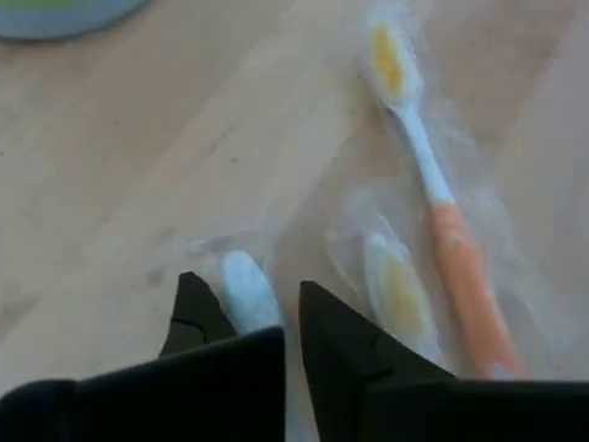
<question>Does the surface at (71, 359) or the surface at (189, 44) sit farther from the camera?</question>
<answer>surface at (189, 44)</answer>
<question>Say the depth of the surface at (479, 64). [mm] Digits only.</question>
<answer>159</answer>
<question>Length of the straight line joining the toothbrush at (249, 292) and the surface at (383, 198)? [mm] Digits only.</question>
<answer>55</answer>
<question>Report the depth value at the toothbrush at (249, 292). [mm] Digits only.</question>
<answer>117</answer>
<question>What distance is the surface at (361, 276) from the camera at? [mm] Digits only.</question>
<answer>127</answer>
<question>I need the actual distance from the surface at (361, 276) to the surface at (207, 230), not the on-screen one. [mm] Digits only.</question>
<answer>51</answer>
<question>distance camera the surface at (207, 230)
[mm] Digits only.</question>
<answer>125</answer>
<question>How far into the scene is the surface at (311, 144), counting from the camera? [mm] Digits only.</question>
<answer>139</answer>
